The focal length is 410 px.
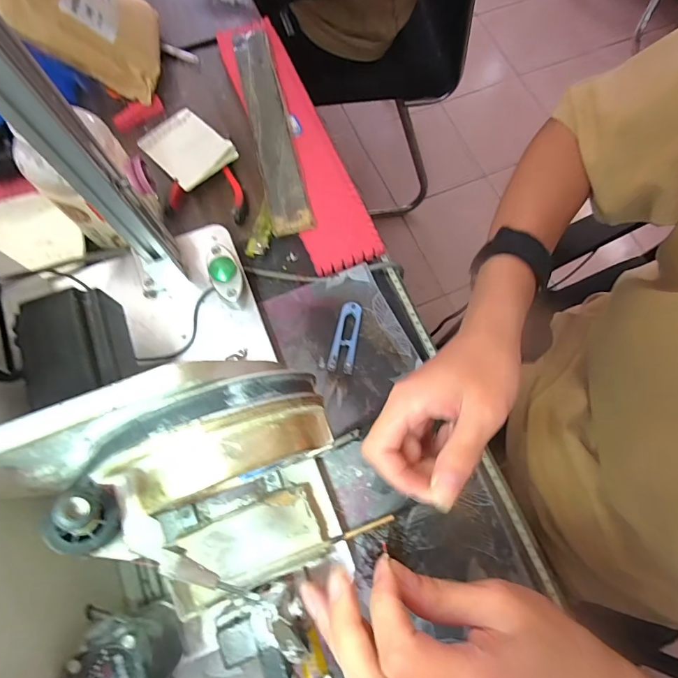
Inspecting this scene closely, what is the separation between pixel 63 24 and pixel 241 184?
21.3cm

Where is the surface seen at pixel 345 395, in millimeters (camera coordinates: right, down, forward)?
(7, 54, 387)

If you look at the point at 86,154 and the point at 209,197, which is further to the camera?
the point at 209,197

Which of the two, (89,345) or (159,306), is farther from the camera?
(159,306)

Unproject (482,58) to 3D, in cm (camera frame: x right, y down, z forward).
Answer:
(46.7, -91.4, 133.5)

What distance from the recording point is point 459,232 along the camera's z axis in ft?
4.06

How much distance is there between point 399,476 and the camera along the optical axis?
22.8 centimetres

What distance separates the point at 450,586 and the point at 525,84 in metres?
1.59

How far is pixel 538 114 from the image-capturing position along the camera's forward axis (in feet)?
4.49

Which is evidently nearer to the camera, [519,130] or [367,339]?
[367,339]

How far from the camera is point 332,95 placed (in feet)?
2.61

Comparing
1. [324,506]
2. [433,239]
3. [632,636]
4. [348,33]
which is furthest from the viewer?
[433,239]

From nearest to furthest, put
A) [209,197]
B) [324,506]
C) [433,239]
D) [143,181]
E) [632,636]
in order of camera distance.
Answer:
[143,181] → [324,506] → [209,197] → [632,636] → [433,239]

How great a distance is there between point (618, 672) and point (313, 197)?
42.4 centimetres

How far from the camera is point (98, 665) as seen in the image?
0.761ft

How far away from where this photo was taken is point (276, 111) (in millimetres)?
465

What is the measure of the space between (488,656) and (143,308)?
1.213ft

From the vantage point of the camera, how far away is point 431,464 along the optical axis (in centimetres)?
25.0

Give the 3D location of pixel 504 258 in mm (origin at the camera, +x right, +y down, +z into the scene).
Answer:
(120, -58, 296)

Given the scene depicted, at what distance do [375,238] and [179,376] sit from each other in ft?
0.95

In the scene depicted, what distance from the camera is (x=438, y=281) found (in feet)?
3.88

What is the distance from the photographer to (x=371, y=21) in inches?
26.94

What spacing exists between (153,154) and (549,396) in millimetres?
514
